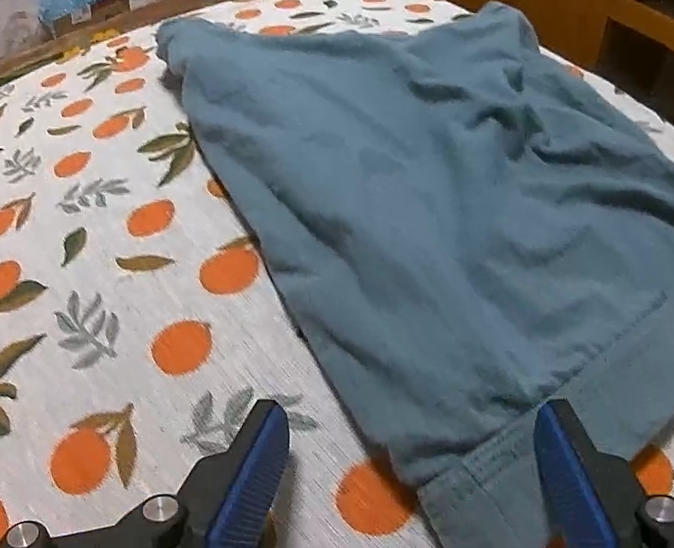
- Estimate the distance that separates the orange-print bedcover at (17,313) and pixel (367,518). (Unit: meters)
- Roughly 0.15 meters in a straight line.
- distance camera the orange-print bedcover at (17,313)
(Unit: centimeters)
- It's roughly 17 centimeters from the lens.
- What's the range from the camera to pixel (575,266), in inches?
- The depth is 6 inches.
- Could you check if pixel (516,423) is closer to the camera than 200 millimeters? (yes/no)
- Yes.
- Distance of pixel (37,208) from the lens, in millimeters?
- Its depth is about 213 millimeters.
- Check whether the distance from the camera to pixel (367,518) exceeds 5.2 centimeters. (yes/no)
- Yes.
